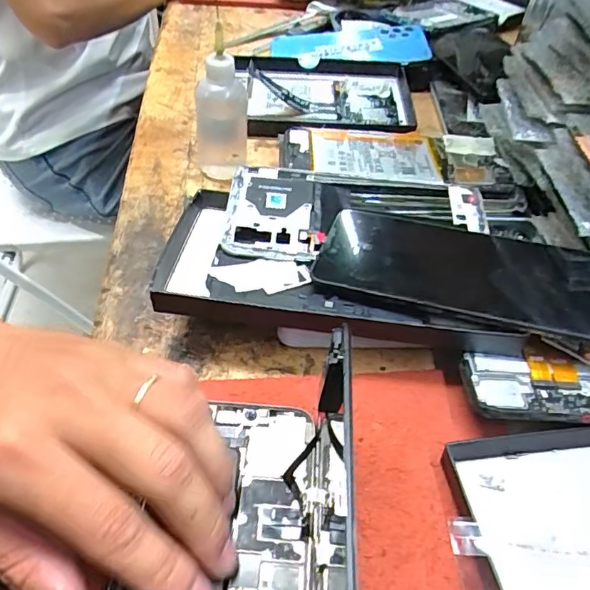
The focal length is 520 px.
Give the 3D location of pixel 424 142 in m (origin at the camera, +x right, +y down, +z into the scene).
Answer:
(0.098, -0.115, 0.395)

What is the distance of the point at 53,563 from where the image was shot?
0.19 metres

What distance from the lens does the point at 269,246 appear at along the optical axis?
31.0 cm

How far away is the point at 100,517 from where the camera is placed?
0.583ft

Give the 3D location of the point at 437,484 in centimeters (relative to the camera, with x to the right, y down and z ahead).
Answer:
(6.6, 8.7, 24.1)

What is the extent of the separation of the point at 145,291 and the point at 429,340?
0.17 metres

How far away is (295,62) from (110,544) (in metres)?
0.44

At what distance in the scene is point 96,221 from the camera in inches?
30.61

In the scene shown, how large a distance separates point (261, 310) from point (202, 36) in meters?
0.43

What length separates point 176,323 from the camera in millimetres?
304

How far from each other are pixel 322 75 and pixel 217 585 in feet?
1.42

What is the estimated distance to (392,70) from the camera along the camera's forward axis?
48.9 cm

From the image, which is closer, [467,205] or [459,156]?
[467,205]

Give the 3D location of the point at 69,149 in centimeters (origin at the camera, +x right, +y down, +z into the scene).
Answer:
(-30.4, -19.5, 70.2)

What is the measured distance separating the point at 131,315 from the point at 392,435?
164mm

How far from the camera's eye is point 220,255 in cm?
30.6

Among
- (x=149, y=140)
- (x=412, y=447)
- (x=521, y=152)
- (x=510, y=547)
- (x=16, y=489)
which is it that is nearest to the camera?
(x=16, y=489)

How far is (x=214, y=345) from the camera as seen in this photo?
296mm

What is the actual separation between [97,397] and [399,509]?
138mm

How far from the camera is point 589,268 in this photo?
300mm

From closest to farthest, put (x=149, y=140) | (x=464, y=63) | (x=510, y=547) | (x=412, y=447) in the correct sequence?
(x=510, y=547), (x=412, y=447), (x=149, y=140), (x=464, y=63)

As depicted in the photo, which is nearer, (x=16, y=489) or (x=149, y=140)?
(x=16, y=489)

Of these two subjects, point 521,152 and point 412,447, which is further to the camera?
point 521,152
